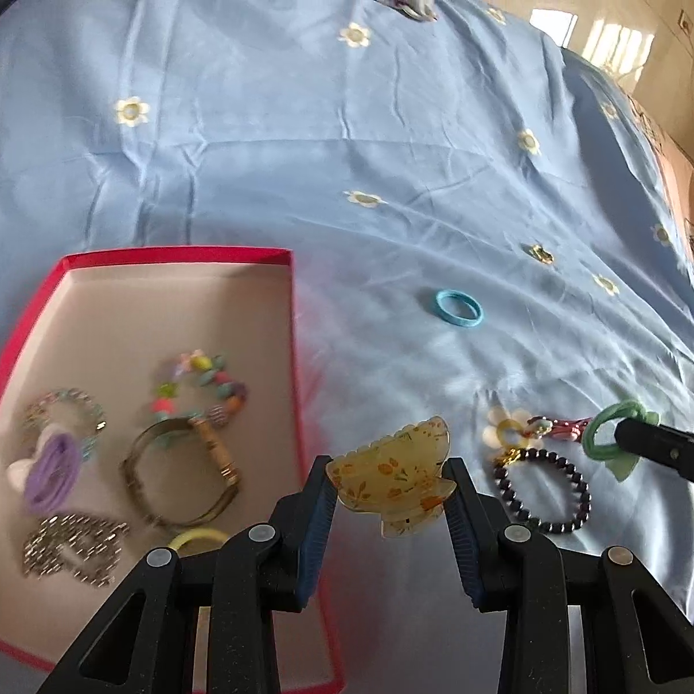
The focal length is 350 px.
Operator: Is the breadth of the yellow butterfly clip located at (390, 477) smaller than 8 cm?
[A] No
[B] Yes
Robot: [B] Yes
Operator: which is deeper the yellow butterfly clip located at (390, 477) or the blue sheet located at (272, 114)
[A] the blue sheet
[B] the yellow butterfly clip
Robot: [A] the blue sheet
